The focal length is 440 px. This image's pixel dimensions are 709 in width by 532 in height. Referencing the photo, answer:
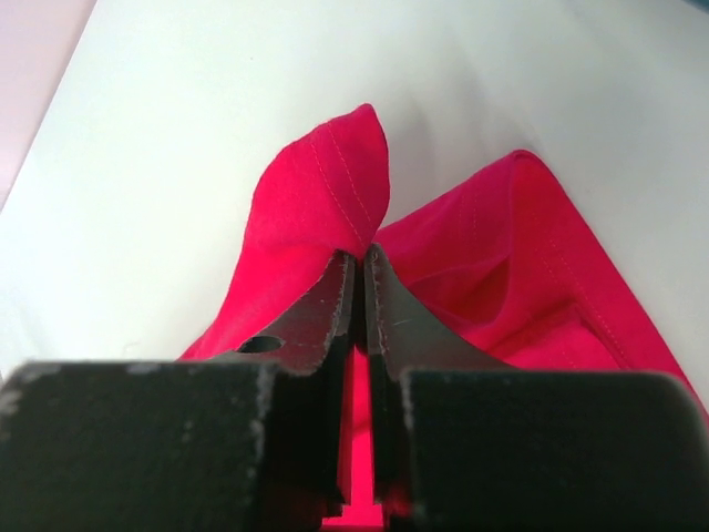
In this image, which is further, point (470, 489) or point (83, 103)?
point (83, 103)

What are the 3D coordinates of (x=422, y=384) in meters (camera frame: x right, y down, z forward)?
(0.005, 0.012, 0.036)

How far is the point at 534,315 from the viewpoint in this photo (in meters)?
0.200

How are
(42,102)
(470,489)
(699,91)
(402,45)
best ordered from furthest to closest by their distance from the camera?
(42,102) > (402,45) > (699,91) > (470,489)

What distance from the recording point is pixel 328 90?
0.270m

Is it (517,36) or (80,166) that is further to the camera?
(80,166)

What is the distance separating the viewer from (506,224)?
0.206 metres

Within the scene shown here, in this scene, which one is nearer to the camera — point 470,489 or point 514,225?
point 470,489

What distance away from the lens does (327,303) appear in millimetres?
101

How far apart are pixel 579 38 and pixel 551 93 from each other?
0.026m

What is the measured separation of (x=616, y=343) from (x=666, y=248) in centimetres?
4.7

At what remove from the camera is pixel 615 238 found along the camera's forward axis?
18.7 cm

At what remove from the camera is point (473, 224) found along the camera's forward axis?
21.2 cm

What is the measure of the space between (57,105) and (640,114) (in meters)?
0.442

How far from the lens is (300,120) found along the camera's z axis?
281 millimetres

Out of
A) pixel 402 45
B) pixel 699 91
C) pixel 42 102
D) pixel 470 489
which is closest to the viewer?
pixel 470 489

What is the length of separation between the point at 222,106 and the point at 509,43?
213 mm

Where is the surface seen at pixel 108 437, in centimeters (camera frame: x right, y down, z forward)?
(-2.2, 1.7, 3.5)

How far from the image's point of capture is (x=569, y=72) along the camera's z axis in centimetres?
19.5

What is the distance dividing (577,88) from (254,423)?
8.34 inches

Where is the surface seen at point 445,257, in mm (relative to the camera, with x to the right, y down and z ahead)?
(44, 6, 214)

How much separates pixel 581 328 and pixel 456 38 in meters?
0.162

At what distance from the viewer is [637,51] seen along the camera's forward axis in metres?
0.177
